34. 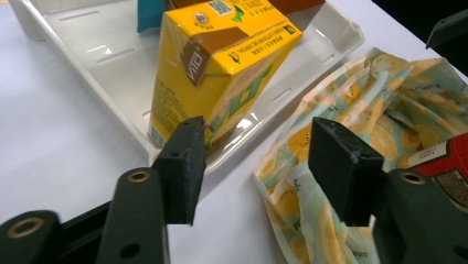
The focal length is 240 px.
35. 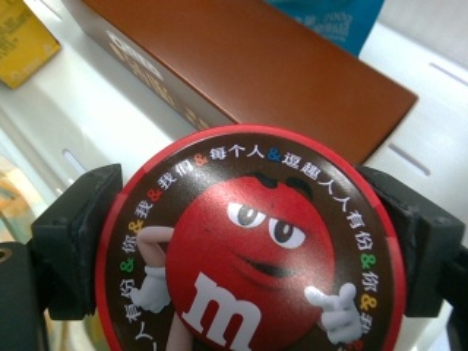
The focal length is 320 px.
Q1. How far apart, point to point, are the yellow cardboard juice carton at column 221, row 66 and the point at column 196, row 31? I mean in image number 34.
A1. 0.8 inches.

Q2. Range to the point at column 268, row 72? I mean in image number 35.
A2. 4.7 inches.

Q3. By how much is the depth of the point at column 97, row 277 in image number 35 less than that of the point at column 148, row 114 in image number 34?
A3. 5.0 inches.

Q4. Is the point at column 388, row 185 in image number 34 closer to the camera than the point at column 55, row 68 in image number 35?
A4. Yes.

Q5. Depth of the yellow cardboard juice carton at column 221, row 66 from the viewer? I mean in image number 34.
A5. 3.9 inches.

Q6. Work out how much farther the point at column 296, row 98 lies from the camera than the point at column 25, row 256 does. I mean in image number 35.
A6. 2.2 inches.

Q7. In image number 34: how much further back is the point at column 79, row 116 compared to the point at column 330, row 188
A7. 3.6 inches.

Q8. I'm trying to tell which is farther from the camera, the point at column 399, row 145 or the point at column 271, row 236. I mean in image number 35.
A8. The point at column 399, row 145.

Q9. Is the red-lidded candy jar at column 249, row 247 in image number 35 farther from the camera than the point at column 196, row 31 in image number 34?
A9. No.

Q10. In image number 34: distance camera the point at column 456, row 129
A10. 10.3 inches.

